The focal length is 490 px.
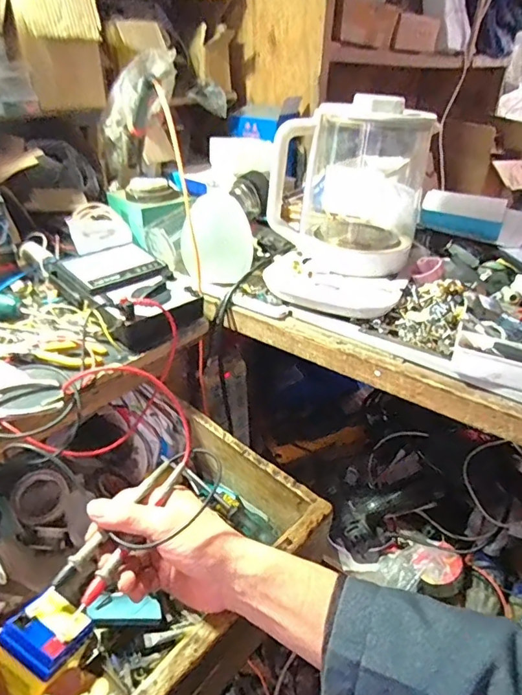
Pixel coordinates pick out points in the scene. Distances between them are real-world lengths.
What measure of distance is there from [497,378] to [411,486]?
1.149 ft

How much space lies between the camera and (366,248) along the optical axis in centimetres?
61.5

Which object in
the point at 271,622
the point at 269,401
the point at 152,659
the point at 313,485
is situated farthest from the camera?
the point at 269,401

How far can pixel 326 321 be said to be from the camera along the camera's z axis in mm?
574

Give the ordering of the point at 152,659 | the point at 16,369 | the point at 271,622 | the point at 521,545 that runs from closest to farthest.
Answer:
the point at 271,622 < the point at 152,659 < the point at 16,369 < the point at 521,545

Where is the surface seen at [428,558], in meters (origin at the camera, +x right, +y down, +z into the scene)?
(0.237, 0.300, 0.691)

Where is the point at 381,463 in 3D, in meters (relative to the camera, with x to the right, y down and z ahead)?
(0.212, 0.205, 0.861)

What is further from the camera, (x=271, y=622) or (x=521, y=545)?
(x=521, y=545)

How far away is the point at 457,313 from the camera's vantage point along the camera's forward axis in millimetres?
548

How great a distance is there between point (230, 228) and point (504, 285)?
1.142ft

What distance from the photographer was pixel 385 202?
71.4cm

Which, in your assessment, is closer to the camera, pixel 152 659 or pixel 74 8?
pixel 152 659

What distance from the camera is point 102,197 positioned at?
0.836 metres

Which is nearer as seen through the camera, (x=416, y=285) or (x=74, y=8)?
(x=416, y=285)

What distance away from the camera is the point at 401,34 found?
1.216m

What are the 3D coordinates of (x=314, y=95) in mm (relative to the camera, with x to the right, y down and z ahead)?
(113, -535, 1034)

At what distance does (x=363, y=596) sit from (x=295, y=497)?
0.152 meters

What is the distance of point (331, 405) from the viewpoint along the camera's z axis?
2.967ft

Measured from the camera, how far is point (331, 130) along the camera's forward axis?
57.2cm

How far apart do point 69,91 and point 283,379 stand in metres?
0.586

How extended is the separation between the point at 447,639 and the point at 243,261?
1.549ft

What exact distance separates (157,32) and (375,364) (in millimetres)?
770

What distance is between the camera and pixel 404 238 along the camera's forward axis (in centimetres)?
65.7
